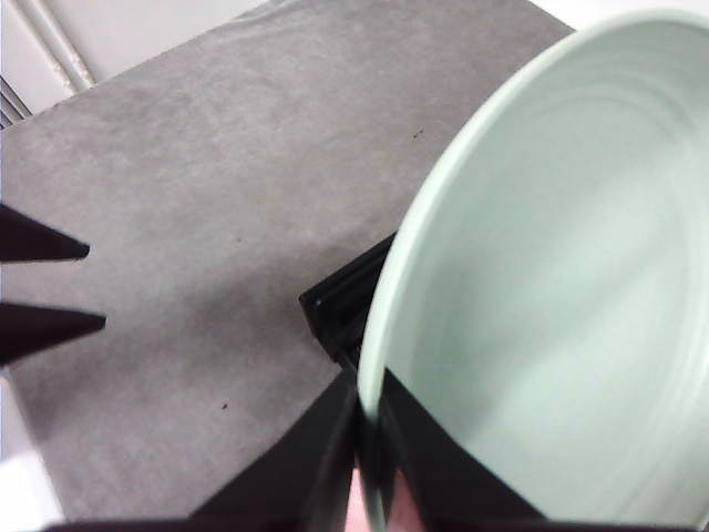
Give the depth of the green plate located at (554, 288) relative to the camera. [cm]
18.0 centimetres
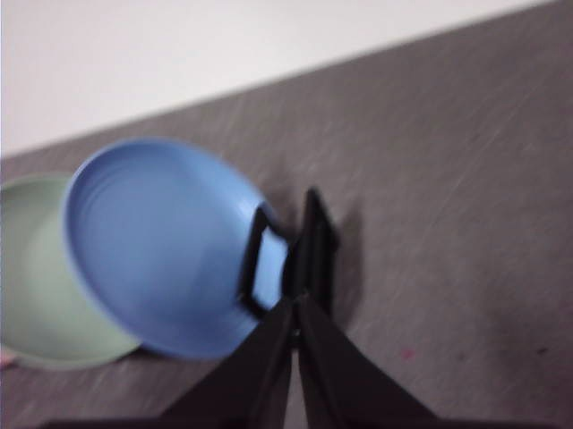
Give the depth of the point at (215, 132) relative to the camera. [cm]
65.9 centimetres
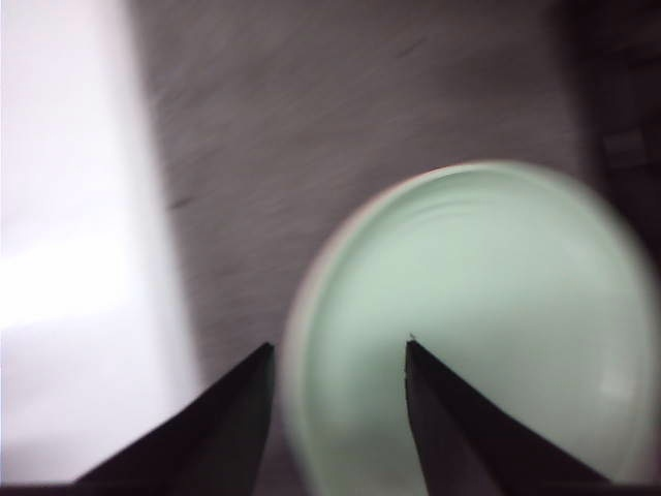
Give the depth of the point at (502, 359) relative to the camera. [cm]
25.2 centimetres
